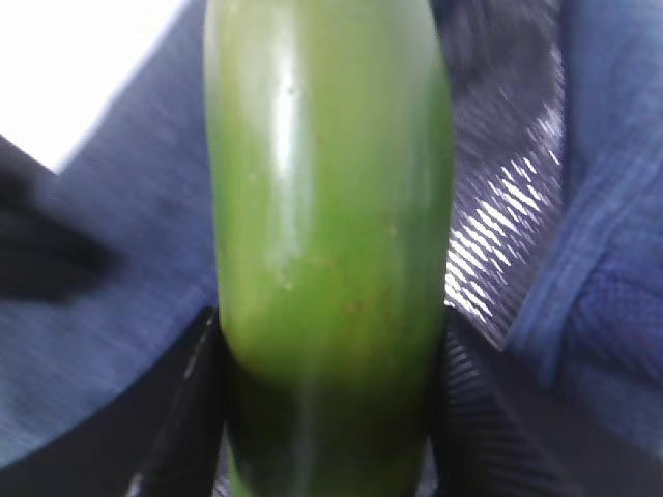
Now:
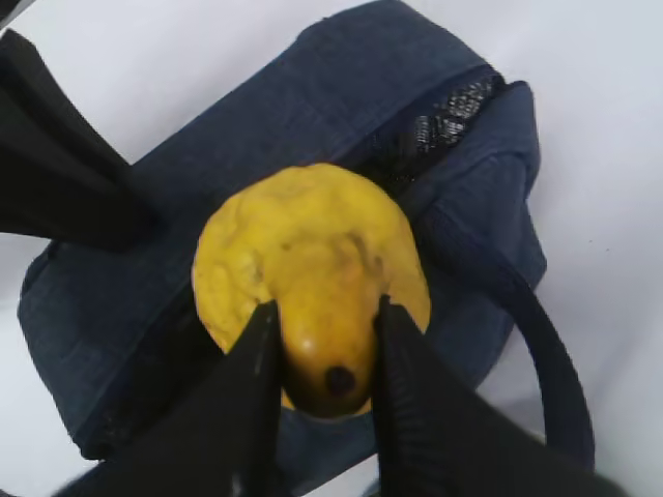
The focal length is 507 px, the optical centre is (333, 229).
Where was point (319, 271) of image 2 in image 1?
moved
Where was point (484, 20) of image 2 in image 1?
out of view
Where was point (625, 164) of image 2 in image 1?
out of view
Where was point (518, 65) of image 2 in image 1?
out of view
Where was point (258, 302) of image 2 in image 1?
moved
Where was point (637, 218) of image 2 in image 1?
out of view
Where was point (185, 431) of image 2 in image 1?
on the gripper
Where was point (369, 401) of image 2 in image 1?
on the gripper
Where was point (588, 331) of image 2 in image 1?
out of view
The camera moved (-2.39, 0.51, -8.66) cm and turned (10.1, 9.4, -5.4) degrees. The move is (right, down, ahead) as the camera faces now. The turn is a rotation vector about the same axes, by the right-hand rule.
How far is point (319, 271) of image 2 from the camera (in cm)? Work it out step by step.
Match in image 1: it moved, so can't triangulate
Estimated depth: about 10.9 cm
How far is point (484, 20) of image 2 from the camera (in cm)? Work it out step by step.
Match in image 1: out of view, so can't triangulate
Estimated depth: about 42.7 cm
